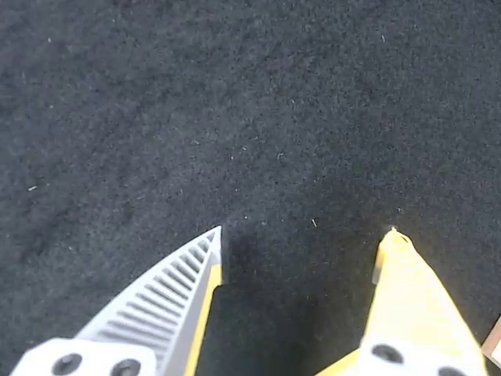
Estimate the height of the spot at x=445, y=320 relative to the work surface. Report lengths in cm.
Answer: 7.5 centimetres
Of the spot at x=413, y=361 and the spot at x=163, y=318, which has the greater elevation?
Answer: the spot at x=413, y=361
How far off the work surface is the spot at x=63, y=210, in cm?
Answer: 0.0 centimetres
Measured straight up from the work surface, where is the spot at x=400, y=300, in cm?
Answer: 6.5 centimetres
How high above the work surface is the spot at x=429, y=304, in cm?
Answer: 6.9 centimetres
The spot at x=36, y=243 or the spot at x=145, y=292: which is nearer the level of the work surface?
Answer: the spot at x=36, y=243
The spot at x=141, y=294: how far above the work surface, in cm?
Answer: 4.8 centimetres
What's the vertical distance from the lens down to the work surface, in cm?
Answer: 14.8 centimetres
